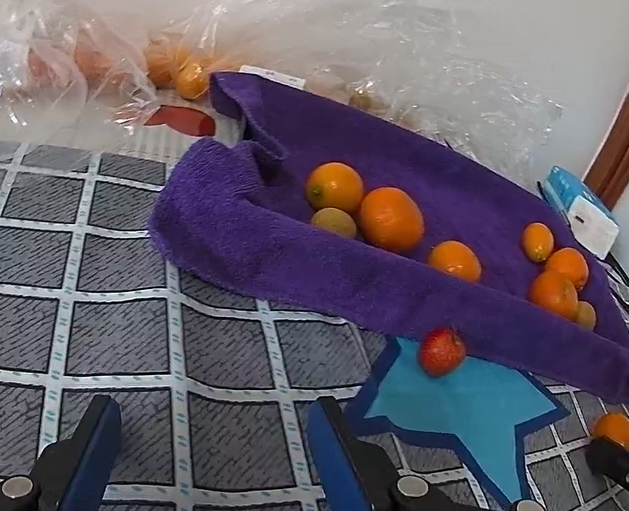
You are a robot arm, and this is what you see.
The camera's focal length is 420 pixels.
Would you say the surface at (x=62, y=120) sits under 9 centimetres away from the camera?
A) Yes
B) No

B

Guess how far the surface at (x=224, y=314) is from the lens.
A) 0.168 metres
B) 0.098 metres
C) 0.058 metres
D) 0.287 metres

A

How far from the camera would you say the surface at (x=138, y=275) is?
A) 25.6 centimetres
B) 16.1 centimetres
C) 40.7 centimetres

B

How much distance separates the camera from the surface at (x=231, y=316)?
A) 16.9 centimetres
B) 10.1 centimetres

A

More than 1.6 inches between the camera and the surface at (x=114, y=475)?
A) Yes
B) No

A

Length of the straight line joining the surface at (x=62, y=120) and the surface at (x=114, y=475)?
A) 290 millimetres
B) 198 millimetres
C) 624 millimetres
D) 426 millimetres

B

